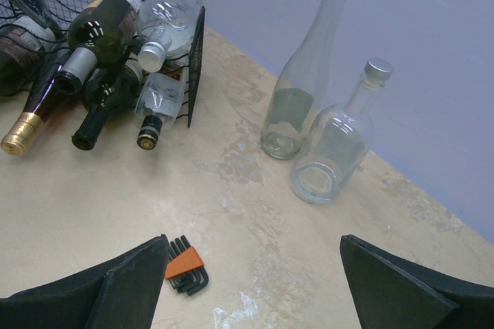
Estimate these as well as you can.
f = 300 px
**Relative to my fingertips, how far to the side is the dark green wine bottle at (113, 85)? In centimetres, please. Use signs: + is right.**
-23.1

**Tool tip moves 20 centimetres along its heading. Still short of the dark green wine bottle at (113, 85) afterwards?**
Yes

